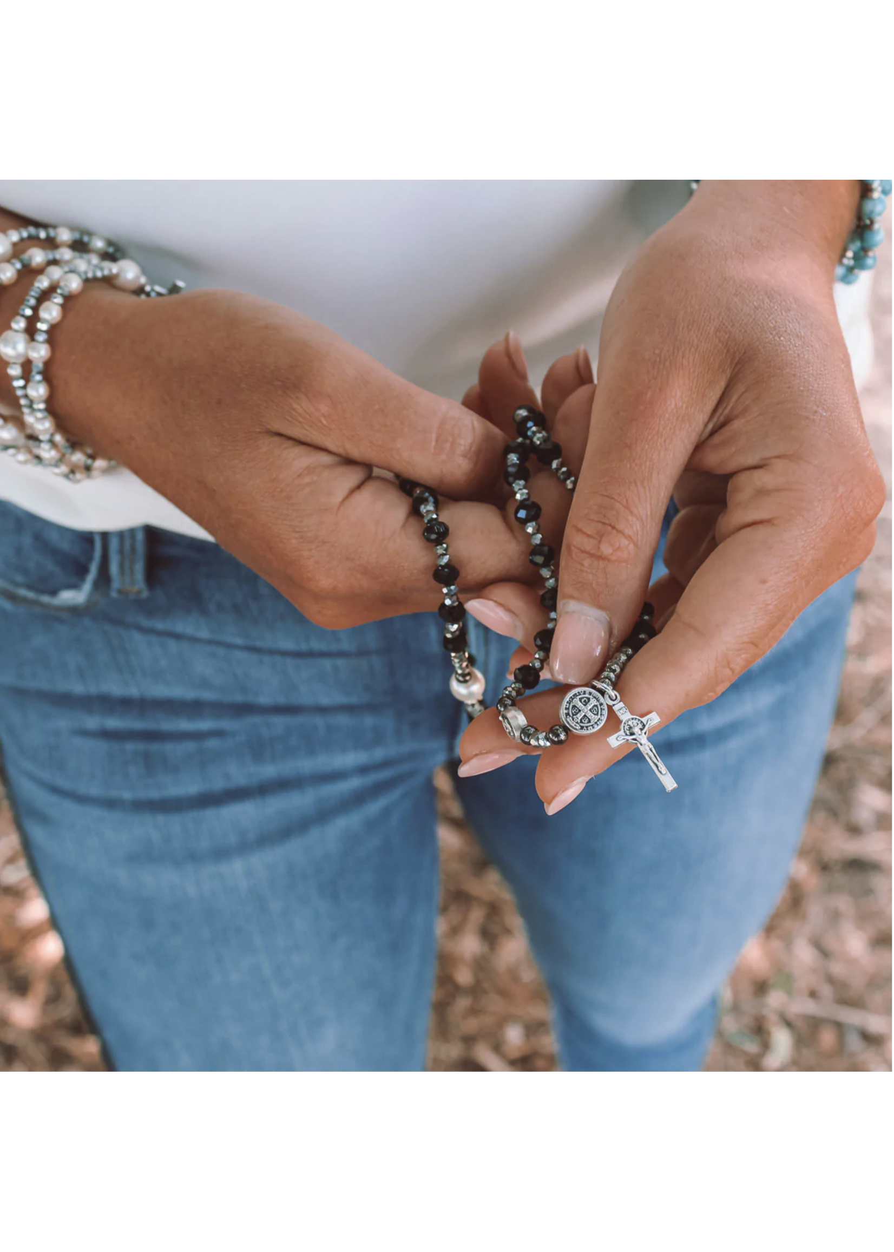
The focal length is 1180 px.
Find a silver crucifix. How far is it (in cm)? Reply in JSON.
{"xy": [636, 734], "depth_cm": 24.6}
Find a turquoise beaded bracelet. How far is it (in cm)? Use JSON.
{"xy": [862, 228], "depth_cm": 29.5}
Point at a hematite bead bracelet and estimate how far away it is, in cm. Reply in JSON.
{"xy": [545, 558], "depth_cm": 26.7}
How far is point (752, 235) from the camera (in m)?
0.268
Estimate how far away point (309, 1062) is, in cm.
36.2
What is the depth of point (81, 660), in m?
0.324
